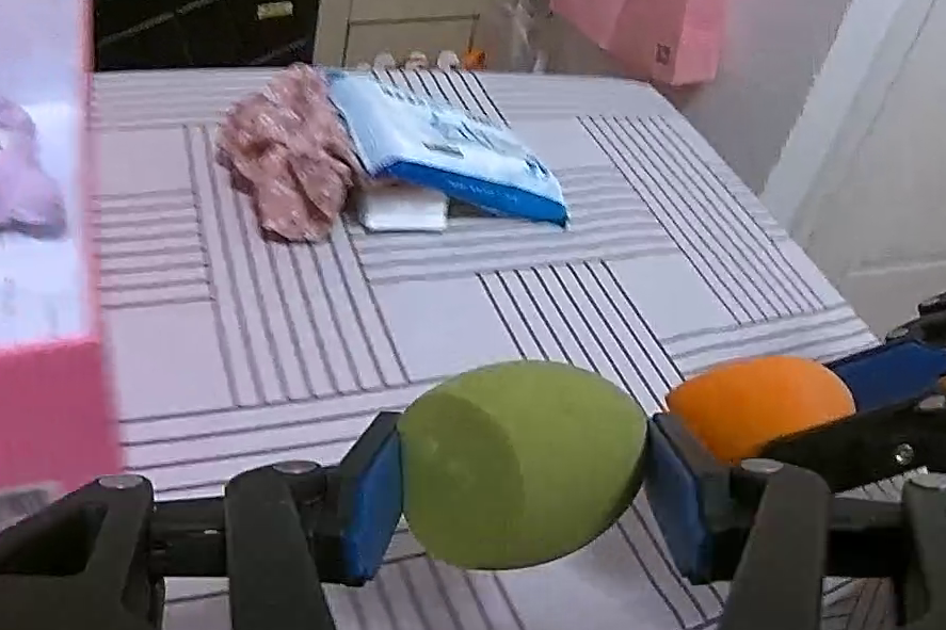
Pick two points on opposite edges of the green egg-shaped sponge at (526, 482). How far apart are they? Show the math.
Physical span ≈ 3.6 cm
Edges: (518, 361), (532, 563)
Span in pixels = √((532 - 518)² + (563 - 361)²) = 202 px
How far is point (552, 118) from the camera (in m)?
0.524
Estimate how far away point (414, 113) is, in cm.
40.2
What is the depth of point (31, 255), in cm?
30.8
